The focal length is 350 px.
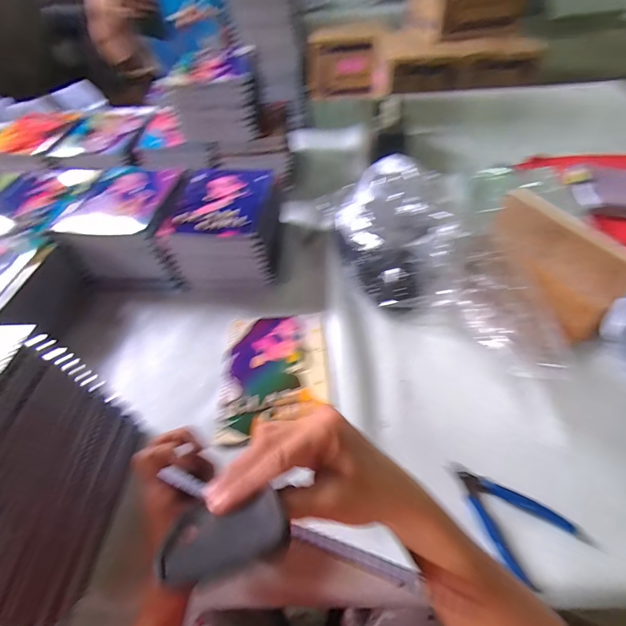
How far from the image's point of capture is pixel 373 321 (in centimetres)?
53.7

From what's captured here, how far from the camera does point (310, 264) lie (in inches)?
24.42

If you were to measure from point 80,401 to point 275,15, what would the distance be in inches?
34.50

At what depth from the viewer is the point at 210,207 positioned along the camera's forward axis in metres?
0.565

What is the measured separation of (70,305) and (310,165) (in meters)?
0.615

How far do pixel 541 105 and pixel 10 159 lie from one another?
131.7 centimetres

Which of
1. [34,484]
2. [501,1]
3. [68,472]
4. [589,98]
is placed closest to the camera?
[34,484]

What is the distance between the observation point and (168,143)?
28.82 inches

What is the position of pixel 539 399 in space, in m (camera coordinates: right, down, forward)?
(0.283, 0.108, 0.438)

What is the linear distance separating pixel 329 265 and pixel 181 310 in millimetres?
261

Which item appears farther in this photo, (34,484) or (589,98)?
(589,98)

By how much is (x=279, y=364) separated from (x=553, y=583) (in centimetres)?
36.9

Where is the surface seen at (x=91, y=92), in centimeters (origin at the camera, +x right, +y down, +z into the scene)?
(-69.0, -68.8, 109.0)

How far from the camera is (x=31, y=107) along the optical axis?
0.972m

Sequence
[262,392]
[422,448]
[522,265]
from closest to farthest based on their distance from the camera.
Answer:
1. [422,448]
2. [262,392]
3. [522,265]

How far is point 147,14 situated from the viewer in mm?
898

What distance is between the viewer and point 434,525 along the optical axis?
22.8cm

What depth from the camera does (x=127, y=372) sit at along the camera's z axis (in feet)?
1.622

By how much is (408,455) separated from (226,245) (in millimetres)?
383

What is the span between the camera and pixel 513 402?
44.2 cm

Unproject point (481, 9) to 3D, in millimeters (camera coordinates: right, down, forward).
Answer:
(672, -1205, 1392)

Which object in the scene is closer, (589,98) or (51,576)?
(51,576)

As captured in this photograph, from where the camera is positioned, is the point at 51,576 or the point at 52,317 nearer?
the point at 51,576
